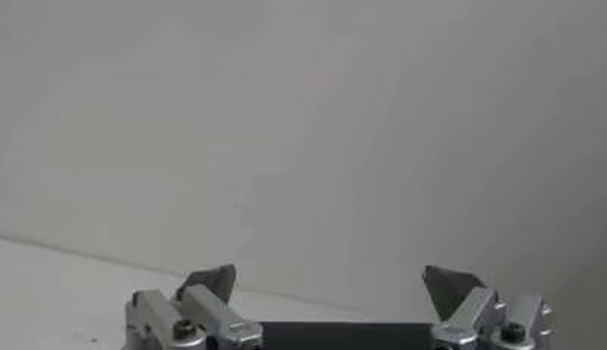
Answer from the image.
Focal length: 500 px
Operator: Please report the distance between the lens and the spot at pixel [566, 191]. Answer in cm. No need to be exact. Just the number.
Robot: 55
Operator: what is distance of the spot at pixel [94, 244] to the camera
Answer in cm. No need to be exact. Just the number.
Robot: 60
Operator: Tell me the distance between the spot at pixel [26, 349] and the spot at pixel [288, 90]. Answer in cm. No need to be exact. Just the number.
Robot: 34
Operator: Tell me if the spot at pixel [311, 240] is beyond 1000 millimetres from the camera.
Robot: No.
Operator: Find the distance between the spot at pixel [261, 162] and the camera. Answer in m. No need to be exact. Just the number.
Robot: 0.56
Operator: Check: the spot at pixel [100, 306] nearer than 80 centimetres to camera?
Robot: Yes.
